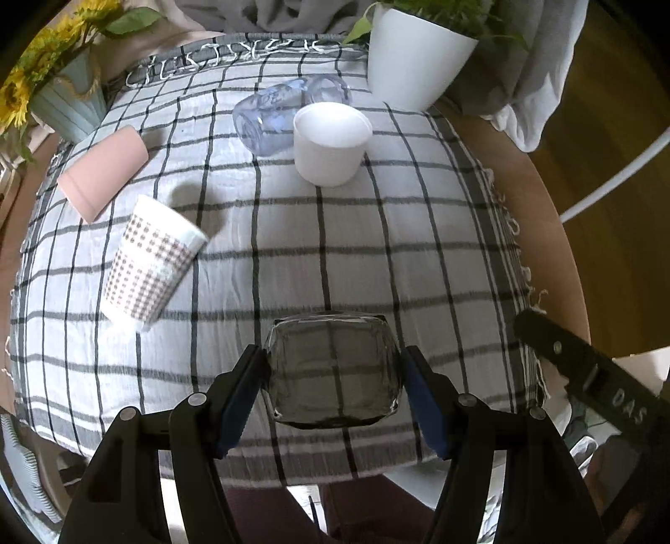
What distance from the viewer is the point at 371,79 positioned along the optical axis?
0.942 feet

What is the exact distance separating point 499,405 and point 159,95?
629 mm

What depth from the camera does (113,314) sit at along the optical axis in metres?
0.135

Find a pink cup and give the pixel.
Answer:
(105,172)

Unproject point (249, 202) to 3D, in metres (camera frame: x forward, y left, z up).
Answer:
(0.224, 0.077, 0.076)

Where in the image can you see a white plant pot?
(415, 63)

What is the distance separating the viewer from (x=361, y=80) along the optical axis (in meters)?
0.312

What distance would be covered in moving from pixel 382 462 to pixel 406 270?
170 mm

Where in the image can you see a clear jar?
[272, 117]

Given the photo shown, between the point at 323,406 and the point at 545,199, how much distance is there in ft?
1.535

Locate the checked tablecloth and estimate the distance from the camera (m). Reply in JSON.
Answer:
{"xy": [377, 234], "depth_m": 0.231}

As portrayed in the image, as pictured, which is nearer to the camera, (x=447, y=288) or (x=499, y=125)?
(x=447, y=288)

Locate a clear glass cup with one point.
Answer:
(333, 373)

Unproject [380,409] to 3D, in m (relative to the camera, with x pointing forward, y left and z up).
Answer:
(0.097, -0.020, -0.053)

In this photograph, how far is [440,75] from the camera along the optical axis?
0.230 metres

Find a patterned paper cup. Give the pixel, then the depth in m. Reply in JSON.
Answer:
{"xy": [151, 260], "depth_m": 0.145}

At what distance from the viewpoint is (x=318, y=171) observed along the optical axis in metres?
0.214

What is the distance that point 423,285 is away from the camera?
22.3 cm

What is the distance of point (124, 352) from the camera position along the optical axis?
0.170m

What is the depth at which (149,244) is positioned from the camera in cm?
14.3

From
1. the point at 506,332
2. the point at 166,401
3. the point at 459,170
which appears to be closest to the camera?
the point at 166,401

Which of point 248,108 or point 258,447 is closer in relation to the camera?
point 258,447

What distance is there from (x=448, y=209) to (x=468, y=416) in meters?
0.240
